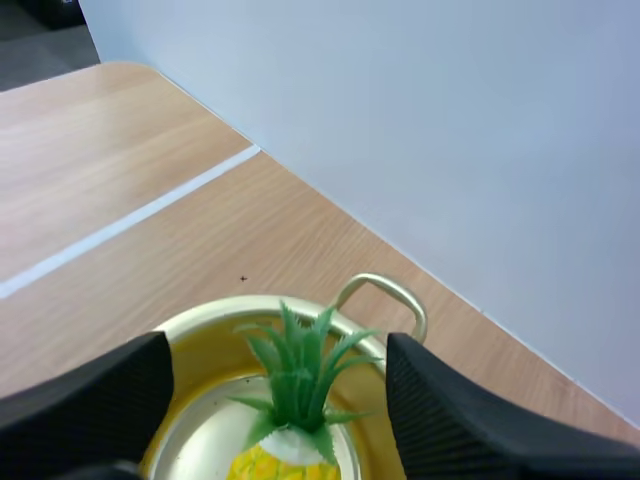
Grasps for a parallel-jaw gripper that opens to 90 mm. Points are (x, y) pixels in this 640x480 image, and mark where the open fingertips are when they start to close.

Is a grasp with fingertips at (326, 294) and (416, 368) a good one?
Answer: No

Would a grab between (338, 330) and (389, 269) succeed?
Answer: Yes

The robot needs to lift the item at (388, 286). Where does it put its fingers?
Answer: [[337, 275], [437, 345]]

